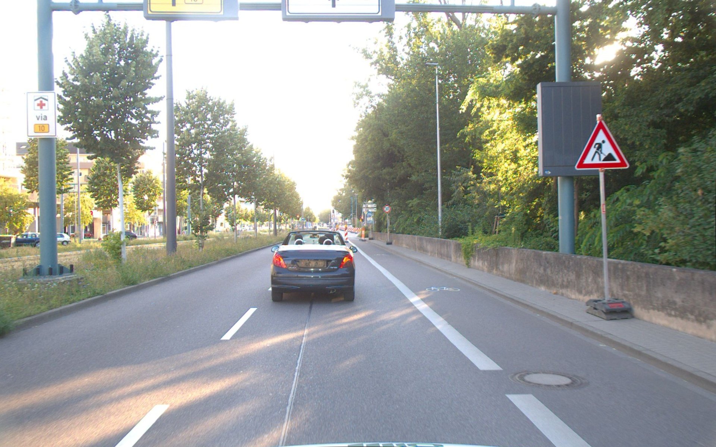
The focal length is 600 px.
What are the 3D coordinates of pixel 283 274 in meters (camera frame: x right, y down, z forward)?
(-1.50, 0.99, 11.34)

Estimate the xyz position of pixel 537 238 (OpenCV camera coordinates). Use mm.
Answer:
(5719, 578, 19860)

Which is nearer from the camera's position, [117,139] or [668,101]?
[668,101]

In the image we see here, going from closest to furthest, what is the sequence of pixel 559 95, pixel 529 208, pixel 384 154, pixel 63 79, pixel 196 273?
pixel 559 95 → pixel 63 79 → pixel 196 273 → pixel 529 208 → pixel 384 154

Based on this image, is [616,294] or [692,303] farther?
[616,294]

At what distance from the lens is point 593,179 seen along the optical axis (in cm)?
1883

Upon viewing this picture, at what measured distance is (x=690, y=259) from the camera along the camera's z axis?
8790mm

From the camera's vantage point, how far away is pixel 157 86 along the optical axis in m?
17.4

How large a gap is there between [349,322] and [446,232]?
20.0m

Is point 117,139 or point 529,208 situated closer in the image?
point 117,139

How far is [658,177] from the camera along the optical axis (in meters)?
11.3

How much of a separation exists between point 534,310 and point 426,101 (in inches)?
895

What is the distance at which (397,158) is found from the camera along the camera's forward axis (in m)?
47.7

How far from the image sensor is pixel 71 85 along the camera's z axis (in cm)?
1714

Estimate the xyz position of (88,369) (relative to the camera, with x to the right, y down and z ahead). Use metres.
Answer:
(-2.97, 1.54, 6.49)

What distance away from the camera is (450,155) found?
2994cm

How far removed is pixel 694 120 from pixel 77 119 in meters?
15.7

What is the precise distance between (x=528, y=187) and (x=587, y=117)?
7.03 m

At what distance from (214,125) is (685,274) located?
22.9 m

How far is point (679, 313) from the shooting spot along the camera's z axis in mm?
7989

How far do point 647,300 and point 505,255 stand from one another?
7.32 metres

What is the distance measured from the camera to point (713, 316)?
729 centimetres

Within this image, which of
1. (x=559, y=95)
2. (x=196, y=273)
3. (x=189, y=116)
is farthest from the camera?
(x=189, y=116)
